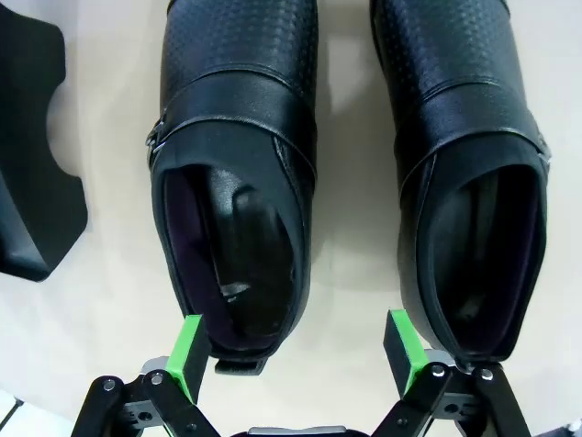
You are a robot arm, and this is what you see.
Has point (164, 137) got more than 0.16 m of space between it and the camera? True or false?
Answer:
False.
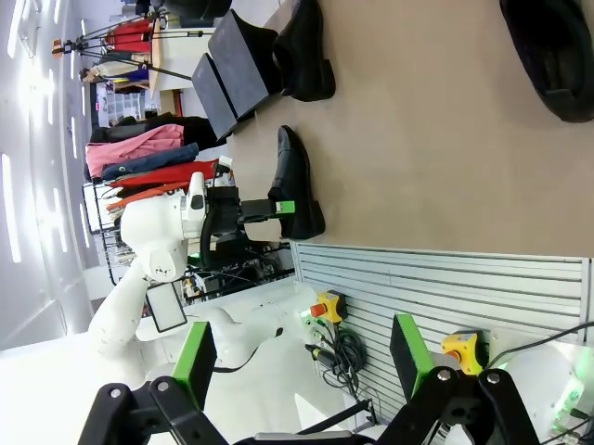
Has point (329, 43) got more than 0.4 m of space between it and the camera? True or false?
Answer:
True.
